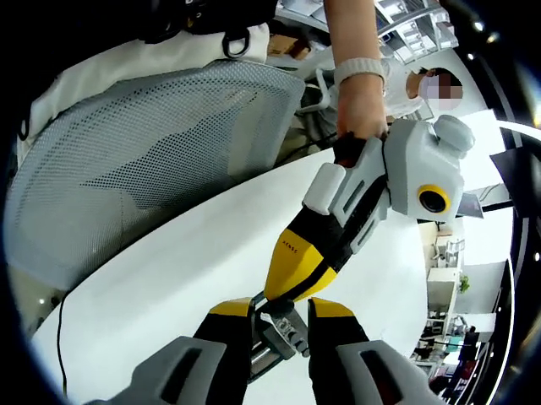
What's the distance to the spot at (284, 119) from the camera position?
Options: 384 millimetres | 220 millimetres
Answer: 220 millimetres
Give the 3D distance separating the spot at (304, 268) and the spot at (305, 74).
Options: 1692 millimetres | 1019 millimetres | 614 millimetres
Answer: 1019 millimetres
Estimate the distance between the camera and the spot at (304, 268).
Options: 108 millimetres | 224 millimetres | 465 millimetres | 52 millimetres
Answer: 108 millimetres
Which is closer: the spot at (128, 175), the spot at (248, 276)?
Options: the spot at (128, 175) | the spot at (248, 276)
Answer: the spot at (128, 175)
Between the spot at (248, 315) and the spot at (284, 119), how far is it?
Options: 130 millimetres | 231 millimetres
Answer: 231 millimetres
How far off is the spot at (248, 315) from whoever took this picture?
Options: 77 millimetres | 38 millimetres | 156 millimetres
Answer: 77 millimetres
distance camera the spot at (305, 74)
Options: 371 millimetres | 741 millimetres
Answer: 741 millimetres
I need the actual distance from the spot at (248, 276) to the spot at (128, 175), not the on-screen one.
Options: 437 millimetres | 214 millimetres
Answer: 214 millimetres
